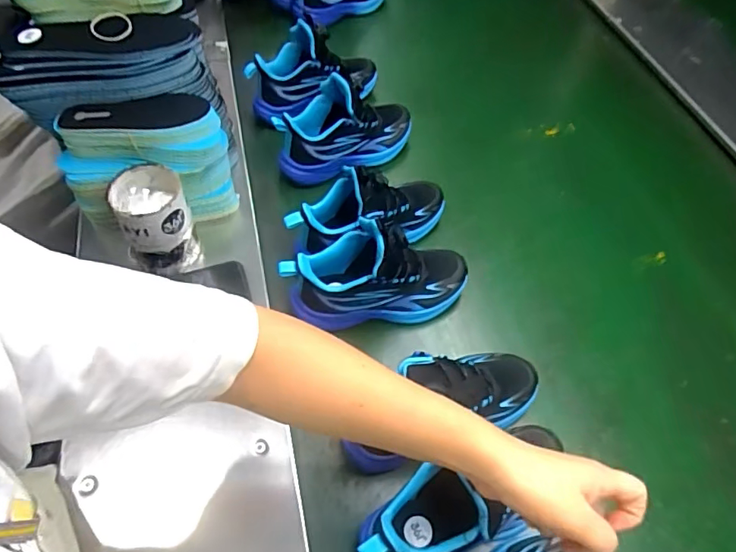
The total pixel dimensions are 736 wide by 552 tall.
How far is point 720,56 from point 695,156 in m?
0.277

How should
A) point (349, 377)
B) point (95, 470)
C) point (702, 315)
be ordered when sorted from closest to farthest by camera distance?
point (349, 377) < point (95, 470) < point (702, 315)

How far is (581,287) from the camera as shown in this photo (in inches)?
27.38

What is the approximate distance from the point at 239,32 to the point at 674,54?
2.931 feet

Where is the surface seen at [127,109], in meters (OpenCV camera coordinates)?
(-0.298, -0.207, 0.632)

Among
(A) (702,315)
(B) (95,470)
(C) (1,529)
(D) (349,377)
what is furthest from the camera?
(A) (702,315)

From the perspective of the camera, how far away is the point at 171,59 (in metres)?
0.636

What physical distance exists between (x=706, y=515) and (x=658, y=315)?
0.247 metres

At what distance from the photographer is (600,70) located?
1067 millimetres

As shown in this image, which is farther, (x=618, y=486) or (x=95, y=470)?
(x=95, y=470)

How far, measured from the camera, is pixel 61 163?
0.641 meters

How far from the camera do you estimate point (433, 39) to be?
1.179 m

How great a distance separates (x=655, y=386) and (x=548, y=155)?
0.409 metres

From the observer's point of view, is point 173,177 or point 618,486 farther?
point 173,177

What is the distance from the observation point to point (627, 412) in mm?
597

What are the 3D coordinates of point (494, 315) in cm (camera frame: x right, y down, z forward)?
(16.9, 5.2, 68.0)

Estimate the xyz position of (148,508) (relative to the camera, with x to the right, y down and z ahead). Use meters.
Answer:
(-0.224, 0.238, 0.520)

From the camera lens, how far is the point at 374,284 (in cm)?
59.1

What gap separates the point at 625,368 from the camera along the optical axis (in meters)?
0.630

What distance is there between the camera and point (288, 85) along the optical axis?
0.815m

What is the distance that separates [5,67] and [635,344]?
2.742 ft

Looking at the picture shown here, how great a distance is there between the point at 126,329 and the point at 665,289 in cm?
69.1
